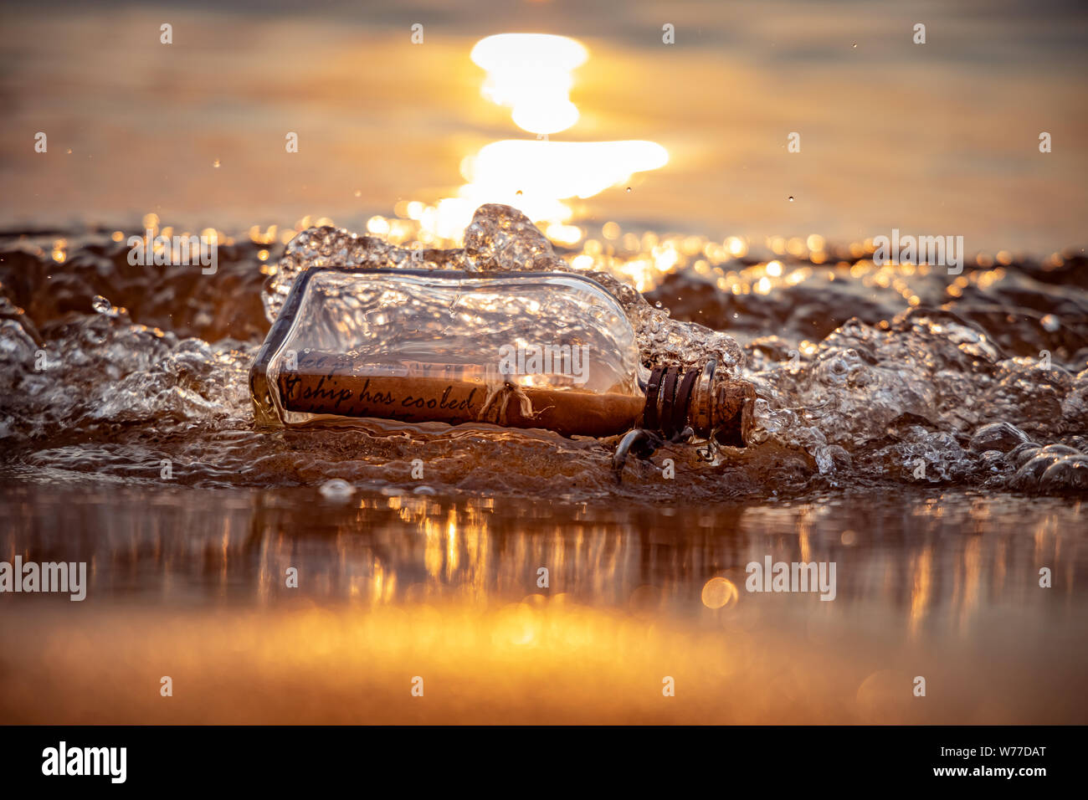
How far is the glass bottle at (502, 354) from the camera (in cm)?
62.2
